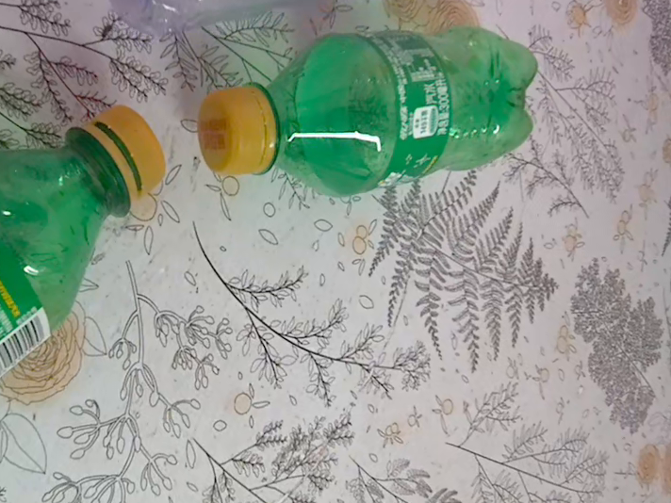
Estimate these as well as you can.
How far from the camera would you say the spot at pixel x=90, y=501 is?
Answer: about 23.3 cm
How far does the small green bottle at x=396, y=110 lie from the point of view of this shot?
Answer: about 24.9 cm
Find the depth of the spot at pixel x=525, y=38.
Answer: about 40.4 cm
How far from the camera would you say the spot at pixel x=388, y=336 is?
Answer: about 33.7 cm
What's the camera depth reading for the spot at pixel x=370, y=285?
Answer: about 32.7 cm
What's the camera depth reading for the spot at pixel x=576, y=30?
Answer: about 43.8 cm
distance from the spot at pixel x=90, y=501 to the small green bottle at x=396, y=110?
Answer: about 18.3 cm
